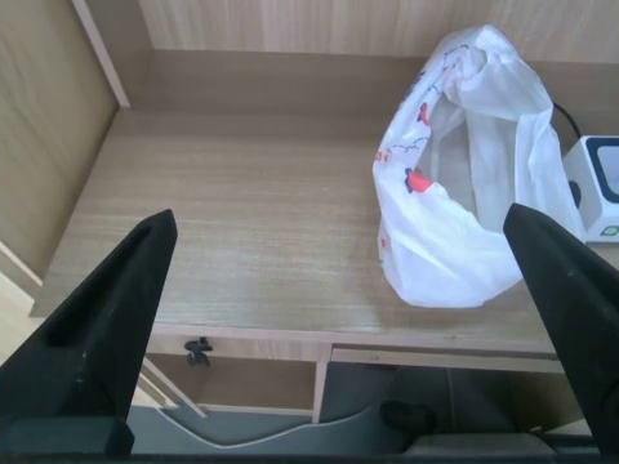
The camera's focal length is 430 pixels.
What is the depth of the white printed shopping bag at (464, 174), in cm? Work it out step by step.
Physical size ≈ 28.1 cm
Edges: (433, 54), (496, 296)
Apparent size = sqrt((496 - 433)^2 + (296 - 54)^2) = 250 px
Distance = focal length * physical size / apparent size = 430 * 28.1 / 250 = 48.3 cm
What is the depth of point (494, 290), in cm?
42.6
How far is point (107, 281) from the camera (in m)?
0.096
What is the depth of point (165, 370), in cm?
73.8
